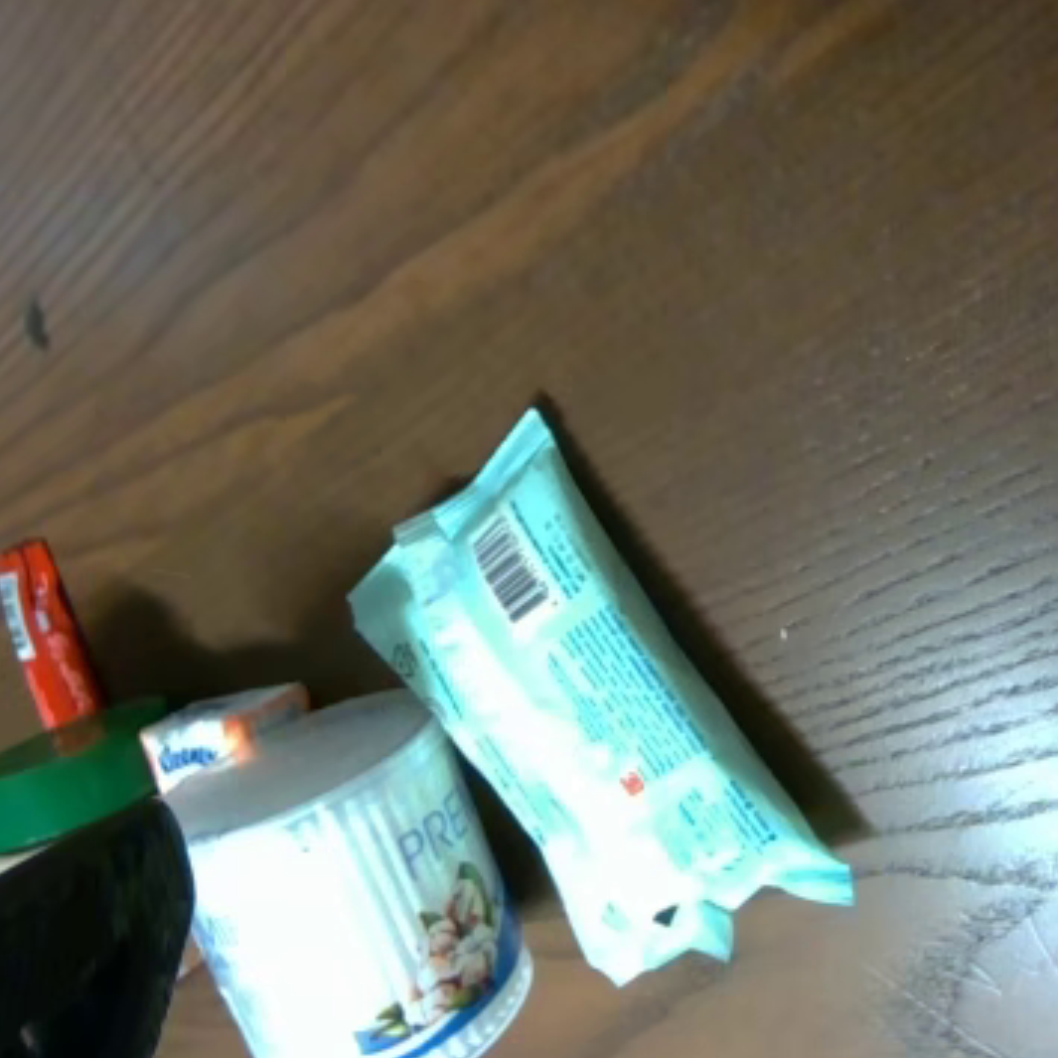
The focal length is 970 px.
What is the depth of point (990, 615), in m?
0.201
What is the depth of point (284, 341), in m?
0.269
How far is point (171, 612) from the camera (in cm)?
32.6
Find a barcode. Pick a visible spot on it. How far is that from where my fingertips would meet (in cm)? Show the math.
Where the fingertips would meet: pixel (656, 882), depth ≈ 9.5 cm
Barcode: pixel (520, 588), depth ≈ 23.1 cm
Ahead = object depth − fingertip depth = 23.1 − 9.5 = 13.6 cm
Right of the fingertips ≈ -3.3 cm
Down from the fingertips ≈ -2.0 cm
Total distance = √(ahead² + right² + down²) = √(13.6² + (-3.3)² + (-2.0)²) = 14.1 cm
